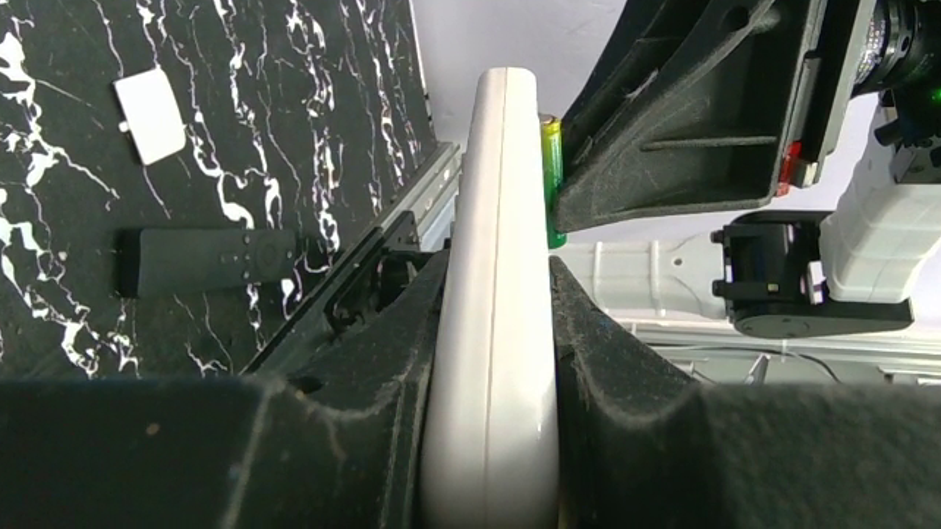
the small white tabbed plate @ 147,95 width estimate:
0.032 m.
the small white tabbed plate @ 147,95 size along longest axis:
0.049 m.
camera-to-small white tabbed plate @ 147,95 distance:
0.358 m.
